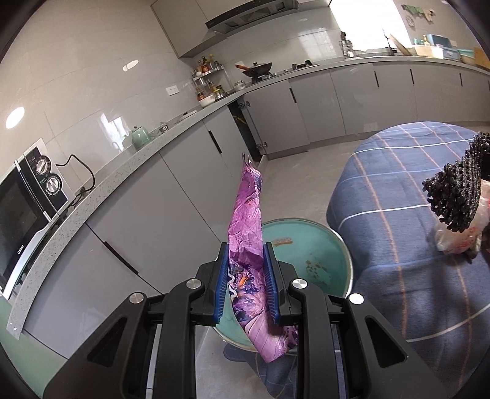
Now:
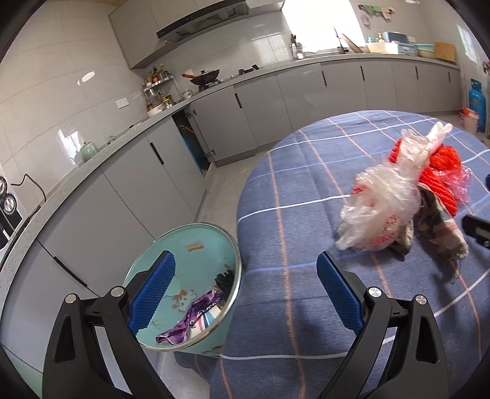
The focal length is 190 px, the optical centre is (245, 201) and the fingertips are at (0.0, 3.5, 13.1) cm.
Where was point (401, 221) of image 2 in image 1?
[477, 231]
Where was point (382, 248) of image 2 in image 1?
[462, 252]
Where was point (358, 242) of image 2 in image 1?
[450, 245]
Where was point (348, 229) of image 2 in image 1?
[443, 234]
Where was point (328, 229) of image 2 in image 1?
[422, 233]
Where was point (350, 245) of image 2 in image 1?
[446, 248]
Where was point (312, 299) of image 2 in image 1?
[420, 291]
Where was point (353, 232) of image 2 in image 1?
[447, 237]
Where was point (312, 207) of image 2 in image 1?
[407, 212]
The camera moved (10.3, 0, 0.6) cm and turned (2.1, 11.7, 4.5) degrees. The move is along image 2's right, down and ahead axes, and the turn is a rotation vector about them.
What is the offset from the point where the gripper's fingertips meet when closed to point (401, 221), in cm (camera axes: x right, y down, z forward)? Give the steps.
Same point in image 1: (477, 231)
Lens distortion: too large to triangulate
Depth by eye: about 11.9 cm
Right of the camera: about 13.3 cm
Down from the camera: about 1.7 cm
From the fingertips = (right, down, depth) - fingertips = (13.3, 1.7, 11.9) - (0.0, 3.5, 13.1) = (13.3, -1.8, -1.2) cm
Between the fingers? no
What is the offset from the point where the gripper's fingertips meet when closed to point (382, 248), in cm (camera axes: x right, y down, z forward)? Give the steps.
Same point in image 1: (462, 252)
Lens distortion: too large to triangulate
Depth by eye: about 15.1 cm
Right of the camera: about 14.0 cm
Down from the camera: about 4.8 cm
From the fingertips = (right, down, depth) - fingertips = (14.0, 4.8, 15.1) - (0.0, 3.5, 13.1) = (14.0, 1.3, 2.0) cm
Between the fingers? no
